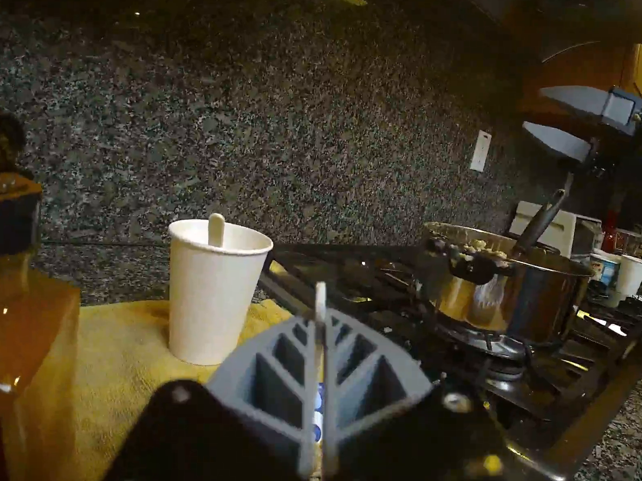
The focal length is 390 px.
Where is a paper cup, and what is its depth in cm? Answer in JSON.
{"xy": [213, 280], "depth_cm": 29.9}
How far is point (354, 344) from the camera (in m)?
0.106
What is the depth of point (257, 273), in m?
0.327
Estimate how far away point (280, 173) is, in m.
0.710
